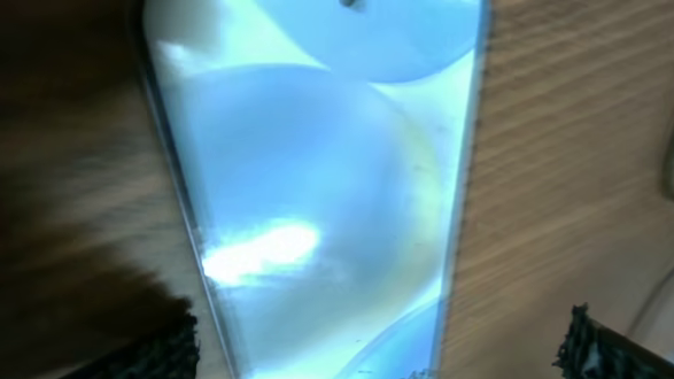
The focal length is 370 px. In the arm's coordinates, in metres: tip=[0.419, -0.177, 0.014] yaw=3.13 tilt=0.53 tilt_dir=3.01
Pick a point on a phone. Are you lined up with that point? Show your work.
Phone: pixel (312, 92)
Where the gripper would land: (326, 285)
Error right in the image ~ -0.001 m
Error up in the image ~ 0.058 m
Image right, in the arm's axes = (cos(yaw), sin(yaw)) = (cos(3.13), sin(3.13)) = (-1.000, 0.012)
Image up, in the arm's axes = (-sin(yaw), cos(yaw)) = (-0.012, -1.000)
Move = error right * image right + error up * image up = -0.001 * (-1.000, 0.012) + 0.058 * (-0.012, -1.000) = (0.000, -0.058) m
Target = tip + move = (0.419, -0.177) + (0.000, -0.058) = (0.419, -0.235) m
Length of the move = sqrt(0.000**2 + (-0.058)**2) = 0.058 m
Lined up (within 0.02 m)? 0.058 >= 0.02, so no
